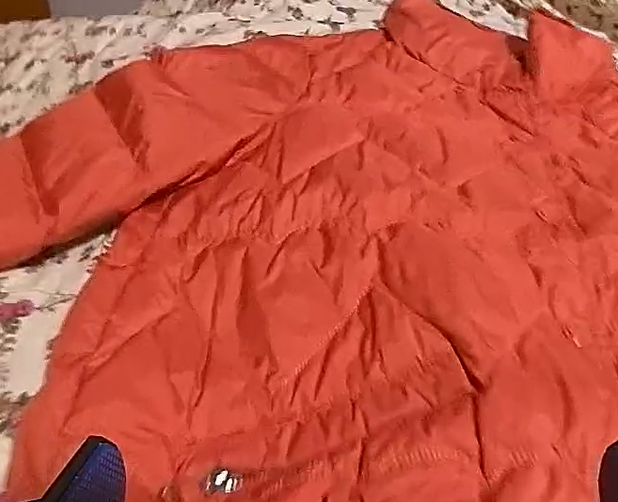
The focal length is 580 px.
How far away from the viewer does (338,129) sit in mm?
391

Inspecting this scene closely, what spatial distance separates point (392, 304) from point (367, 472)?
8.5 cm

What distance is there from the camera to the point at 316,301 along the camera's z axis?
285 millimetres

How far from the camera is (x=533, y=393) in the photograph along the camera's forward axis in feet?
0.783

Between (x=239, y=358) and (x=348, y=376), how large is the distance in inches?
2.05

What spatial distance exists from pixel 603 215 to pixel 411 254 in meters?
0.150

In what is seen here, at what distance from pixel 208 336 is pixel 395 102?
245mm

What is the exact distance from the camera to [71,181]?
0.349 m

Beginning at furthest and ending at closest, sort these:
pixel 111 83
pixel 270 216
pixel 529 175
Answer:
pixel 111 83, pixel 529 175, pixel 270 216

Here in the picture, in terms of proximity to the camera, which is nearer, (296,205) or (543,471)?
(543,471)

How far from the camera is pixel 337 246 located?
0.303 metres

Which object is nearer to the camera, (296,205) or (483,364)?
(483,364)

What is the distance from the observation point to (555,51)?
1.494 ft

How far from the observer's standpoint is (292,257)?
30.2cm

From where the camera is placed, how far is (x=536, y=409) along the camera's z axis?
23.2 cm

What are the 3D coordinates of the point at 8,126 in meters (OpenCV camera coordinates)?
(-0.272, -0.114, 0.468)

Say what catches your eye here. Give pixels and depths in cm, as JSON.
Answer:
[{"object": "zip pocket", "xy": [223, 483], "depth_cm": 22.7}]

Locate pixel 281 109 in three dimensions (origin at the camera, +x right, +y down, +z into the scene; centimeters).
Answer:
(-2.0, -10.1, 41.0)
